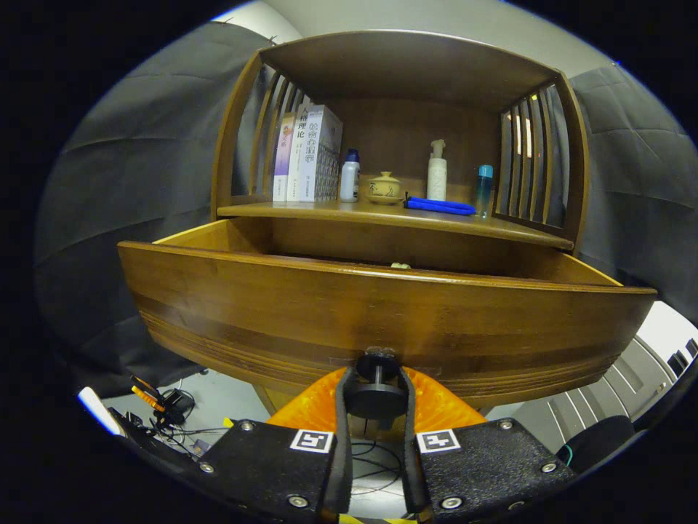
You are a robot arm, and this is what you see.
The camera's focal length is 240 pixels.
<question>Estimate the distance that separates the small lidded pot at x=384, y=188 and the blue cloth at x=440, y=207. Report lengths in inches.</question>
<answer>About 5.0 inches.</answer>
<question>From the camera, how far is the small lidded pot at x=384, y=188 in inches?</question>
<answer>About 18.6 inches.</answer>
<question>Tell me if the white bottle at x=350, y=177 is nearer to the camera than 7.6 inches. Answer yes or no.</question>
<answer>No.</answer>
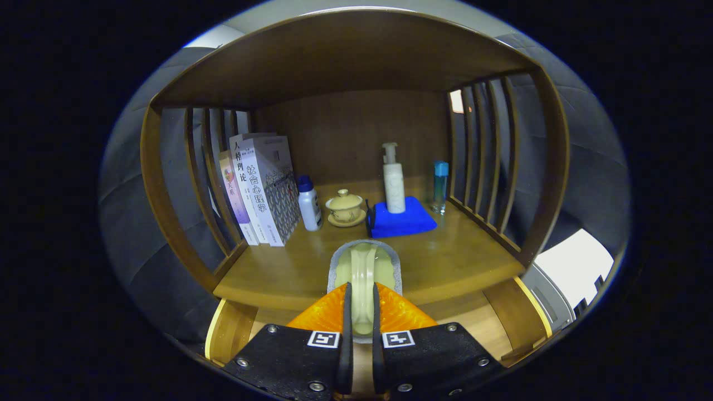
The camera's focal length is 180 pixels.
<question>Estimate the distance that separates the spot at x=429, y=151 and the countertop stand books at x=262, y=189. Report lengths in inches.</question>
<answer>About 16.3 inches.</answer>
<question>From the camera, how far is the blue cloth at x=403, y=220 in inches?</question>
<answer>About 14.8 inches.</answer>
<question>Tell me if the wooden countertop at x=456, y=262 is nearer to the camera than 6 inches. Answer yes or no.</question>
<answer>No.</answer>
